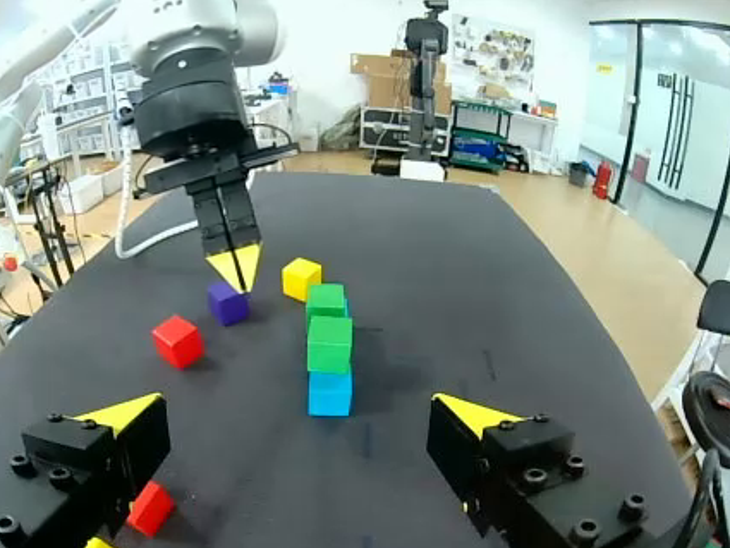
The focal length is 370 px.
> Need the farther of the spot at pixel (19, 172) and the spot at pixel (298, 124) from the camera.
The spot at pixel (298, 124).
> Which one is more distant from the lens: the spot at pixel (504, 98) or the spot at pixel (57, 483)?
The spot at pixel (504, 98).
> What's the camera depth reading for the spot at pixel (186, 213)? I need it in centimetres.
53.8 cm.
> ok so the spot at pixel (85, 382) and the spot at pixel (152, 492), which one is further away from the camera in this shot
The spot at pixel (85, 382).
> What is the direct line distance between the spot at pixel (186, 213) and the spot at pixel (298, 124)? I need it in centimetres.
397.9 cm.
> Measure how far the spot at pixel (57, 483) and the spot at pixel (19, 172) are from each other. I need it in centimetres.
151.7 cm.
